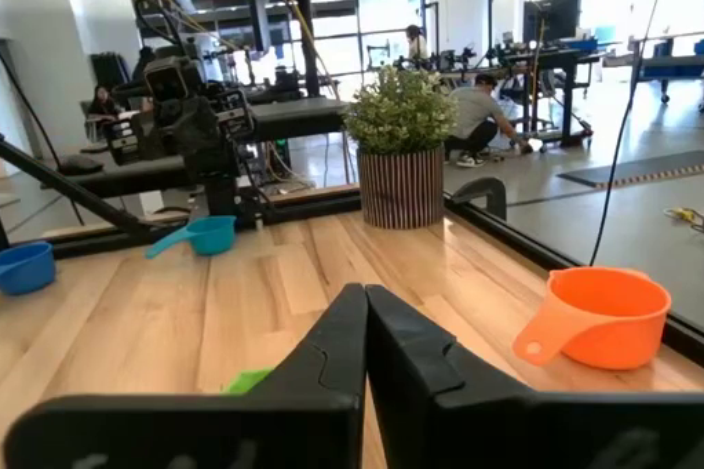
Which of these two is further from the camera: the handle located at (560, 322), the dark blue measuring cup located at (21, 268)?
The dark blue measuring cup sits farther back.
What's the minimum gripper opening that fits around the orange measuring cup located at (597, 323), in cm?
My estimate is 9.2cm.
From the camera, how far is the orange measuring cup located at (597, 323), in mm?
I'd say 322mm.
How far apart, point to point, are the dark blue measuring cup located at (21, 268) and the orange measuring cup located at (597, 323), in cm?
Roughly 66.0cm.
